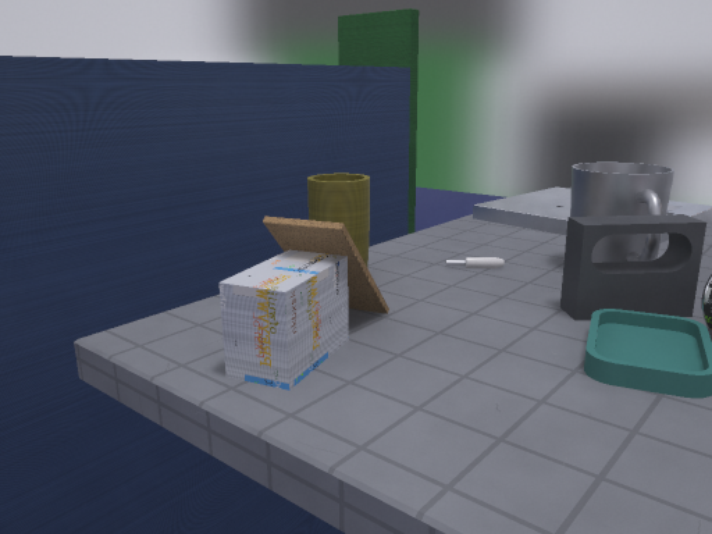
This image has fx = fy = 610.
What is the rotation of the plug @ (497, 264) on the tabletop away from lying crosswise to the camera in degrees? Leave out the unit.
4

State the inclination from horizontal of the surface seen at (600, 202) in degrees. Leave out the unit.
87

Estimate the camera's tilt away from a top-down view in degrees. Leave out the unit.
74

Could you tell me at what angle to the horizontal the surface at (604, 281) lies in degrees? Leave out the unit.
89

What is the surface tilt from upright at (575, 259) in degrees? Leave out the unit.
1

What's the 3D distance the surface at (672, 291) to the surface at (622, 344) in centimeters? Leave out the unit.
8

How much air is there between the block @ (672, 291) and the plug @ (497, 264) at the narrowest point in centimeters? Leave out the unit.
10

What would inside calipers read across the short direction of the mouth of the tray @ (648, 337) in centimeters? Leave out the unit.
6

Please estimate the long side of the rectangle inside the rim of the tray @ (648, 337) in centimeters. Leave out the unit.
8

